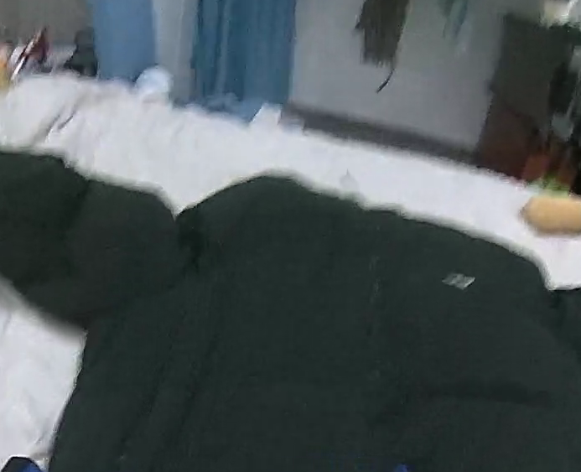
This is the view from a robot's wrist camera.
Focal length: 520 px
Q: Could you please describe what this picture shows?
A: A dark padded jacket with a small light logo on its chest is spread out on a white, bed-like surface, with blue curtains and a pale wall in the blurry background.
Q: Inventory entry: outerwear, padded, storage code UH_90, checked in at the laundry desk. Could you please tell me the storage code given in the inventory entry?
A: UH_90
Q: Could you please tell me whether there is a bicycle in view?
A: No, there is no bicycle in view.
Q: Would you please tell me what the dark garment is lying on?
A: A white cloth-covered surface
Q: distance camera the black puffer jacket at (312,432)
Reply in plain English.
A: The camera sees the black puffer jacket at (312,432) at a depth of 17.5 inches.
